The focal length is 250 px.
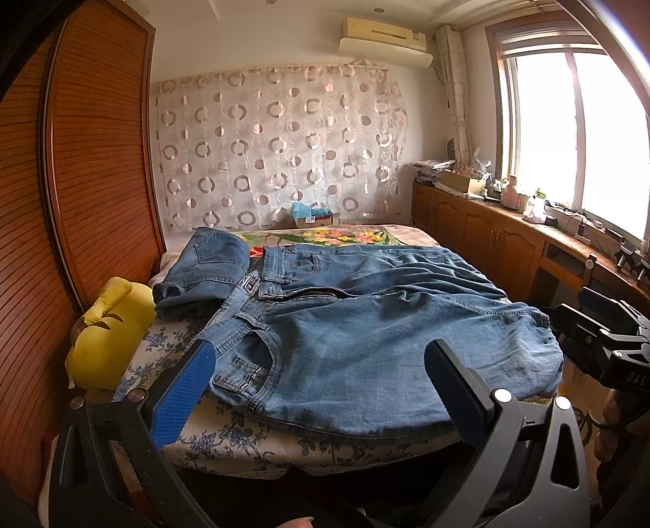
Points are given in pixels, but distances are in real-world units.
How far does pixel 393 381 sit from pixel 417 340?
0.266 ft

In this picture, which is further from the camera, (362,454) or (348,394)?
(348,394)

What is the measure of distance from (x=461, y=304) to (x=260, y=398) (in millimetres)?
321

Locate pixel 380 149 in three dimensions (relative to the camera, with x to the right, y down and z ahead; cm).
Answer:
(51.8, -102.5, 187.8)

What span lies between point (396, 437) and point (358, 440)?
3.4cm

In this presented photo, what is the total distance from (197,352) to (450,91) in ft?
7.853

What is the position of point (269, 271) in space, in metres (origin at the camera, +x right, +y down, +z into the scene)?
(-0.092, -0.002, 0.463)

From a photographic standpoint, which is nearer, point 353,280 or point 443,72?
point 353,280

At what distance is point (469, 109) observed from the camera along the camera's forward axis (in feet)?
4.884

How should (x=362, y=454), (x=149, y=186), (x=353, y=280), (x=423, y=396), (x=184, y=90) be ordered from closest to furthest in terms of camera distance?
(x=362, y=454) < (x=423, y=396) < (x=353, y=280) < (x=149, y=186) < (x=184, y=90)

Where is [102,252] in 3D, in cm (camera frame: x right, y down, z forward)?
(-75.4, -6.8, 63.7)

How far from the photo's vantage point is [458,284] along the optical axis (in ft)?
1.323

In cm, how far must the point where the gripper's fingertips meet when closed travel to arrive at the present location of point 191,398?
7.2

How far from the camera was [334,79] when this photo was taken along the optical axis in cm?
158.7

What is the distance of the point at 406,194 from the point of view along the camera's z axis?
2.074 meters

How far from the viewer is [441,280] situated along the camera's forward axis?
402 millimetres

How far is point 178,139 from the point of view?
1611 millimetres

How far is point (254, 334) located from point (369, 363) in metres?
0.148

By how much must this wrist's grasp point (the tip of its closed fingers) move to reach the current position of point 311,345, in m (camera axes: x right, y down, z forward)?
(-0.008, 0.048, 0.148)

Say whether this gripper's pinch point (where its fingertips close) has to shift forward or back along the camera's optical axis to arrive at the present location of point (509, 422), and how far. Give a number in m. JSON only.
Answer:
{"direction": "back", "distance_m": 0.083}

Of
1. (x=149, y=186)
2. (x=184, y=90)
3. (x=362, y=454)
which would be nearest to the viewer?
(x=362, y=454)

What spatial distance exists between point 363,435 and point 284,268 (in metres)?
0.356

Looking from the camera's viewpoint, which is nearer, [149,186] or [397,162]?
[149,186]

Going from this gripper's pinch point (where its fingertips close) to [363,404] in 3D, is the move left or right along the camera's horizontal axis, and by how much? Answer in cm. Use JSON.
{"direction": "right", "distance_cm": 4.3}

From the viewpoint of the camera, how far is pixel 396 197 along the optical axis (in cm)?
207.2

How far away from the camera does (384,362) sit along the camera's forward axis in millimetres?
270

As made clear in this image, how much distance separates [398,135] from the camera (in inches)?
72.54
